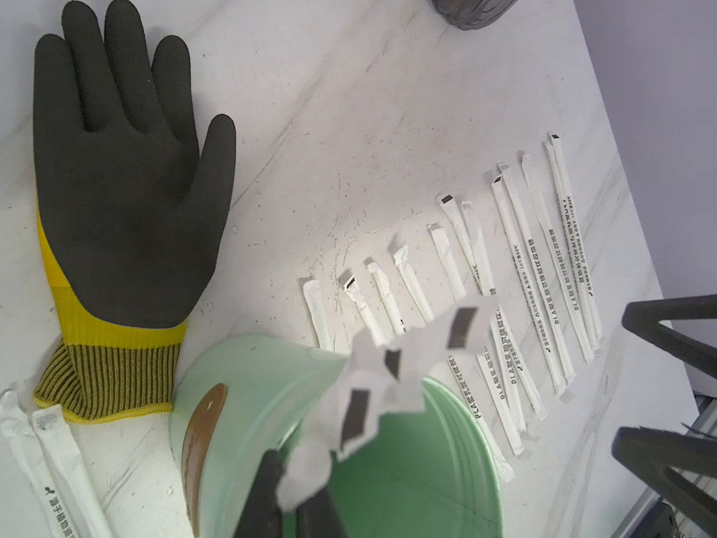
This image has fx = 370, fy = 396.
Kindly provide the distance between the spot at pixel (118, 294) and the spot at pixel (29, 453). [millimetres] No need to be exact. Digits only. 95
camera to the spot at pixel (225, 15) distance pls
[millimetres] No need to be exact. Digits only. 267
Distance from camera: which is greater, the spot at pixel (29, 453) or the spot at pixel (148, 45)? spot at pixel (148, 45)
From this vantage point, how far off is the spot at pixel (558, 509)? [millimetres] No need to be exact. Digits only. 428
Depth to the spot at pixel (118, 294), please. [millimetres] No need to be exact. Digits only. 198
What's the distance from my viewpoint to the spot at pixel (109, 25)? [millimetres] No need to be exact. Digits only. 205
